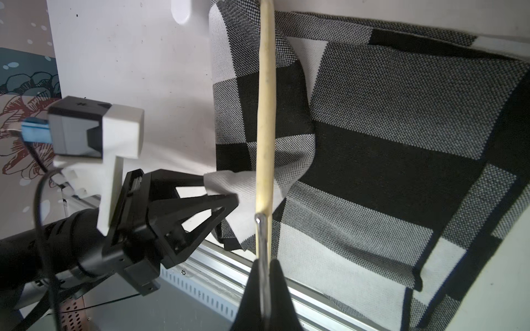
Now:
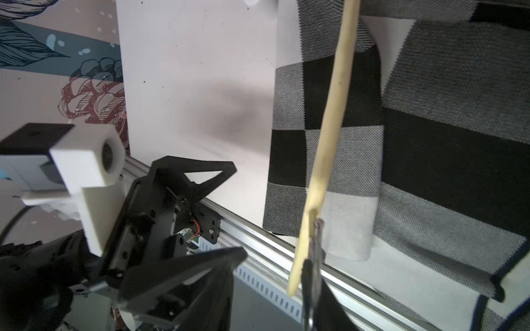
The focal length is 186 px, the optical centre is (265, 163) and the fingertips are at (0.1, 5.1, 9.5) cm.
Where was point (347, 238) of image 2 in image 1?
[294, 245]
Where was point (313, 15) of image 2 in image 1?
[240, 34]
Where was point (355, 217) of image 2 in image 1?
[297, 225]
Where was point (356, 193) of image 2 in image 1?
[295, 201]
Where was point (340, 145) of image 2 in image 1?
[279, 153]
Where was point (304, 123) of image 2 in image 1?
[244, 136]
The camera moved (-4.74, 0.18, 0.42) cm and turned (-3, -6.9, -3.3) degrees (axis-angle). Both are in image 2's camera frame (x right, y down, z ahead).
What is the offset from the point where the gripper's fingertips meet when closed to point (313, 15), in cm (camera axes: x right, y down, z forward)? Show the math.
Match in image 1: (240, 34)
Lens distortion: small
Without the rotation = (240, 34) rotated by (3, 6.9, 3.3) degrees = (270, 19)
Shift in x = 270 - 313 = -43 px
Pixels from centre = 270 - 265 = 5 px
Depth = (focal length * move right - pixels from centre * move ahead) / shift = (186 * (-4.74) - 5 * 0.42) / (-43) = (-881.64 - 2.1) / (-43) = -883.74 / (-43) = 20.6 cm
Right of the camera ~ 5.3 cm
Down from the camera ~ -15.3 cm
From the fingertips = (right, down, depth) - fingertips = (5.3, -15.3, 20.6) - (0.1, 5.1, 9.5) = (5.2, -20.4, 11.1) cm
Between the fingers? no
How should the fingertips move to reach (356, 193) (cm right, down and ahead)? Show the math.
Match in image 1: (295, 201)
Lens distortion: small
Without the rotation = (295, 201) rotated by (3, 6.9, 3.3) degrees = (316, 194)
Shift in x = 316 - 356 = -40 px
Pixels from centre = 316 - 265 = 51 px
Depth = (focal length * move right - pixels from centre * move ahead) / shift = (186 * (-4.74) - 51 * 0.42) / (-40) = (-881.64 - 21.42) / (-40) = -903.06 / (-40) = 22.6 cm
Right of the camera ~ 11.0 cm
Down from the camera ~ 3.4 cm
From the fingertips = (right, down, depth) - fingertips = (11.0, 3.4, 22.6) - (0.1, 5.1, 9.5) = (10.9, -1.7, 13.1) cm
Between the fingers? no
